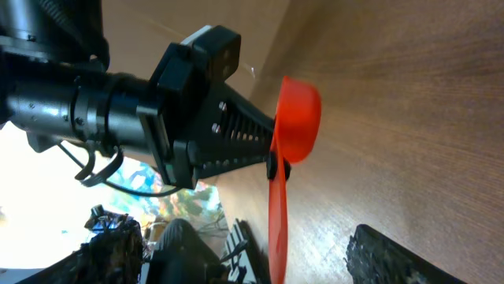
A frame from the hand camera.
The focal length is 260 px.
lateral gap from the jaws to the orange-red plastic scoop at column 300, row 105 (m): right 0.030
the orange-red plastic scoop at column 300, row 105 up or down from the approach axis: up
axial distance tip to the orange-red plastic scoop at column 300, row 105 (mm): 79
